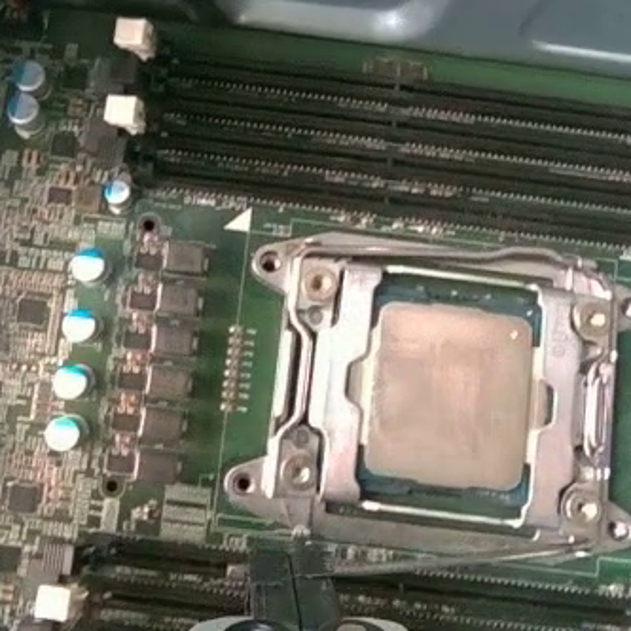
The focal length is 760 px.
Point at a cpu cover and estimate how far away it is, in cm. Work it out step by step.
Location: (584, 402)
Edge pixels: (274, 386), (612, 417)
Apparent size = √((612 − 274)² + (417 − 386)²) = 339 px
Real size ≈ 8.3 cm
Depth = focal length × real size ÷ apparent size = 760 × 8.3 ÷ 339 = 18.6 cm
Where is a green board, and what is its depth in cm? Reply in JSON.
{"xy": [207, 173], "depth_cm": 19.4}
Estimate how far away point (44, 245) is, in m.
0.192
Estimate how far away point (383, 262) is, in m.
0.191
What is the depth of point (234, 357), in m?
0.189
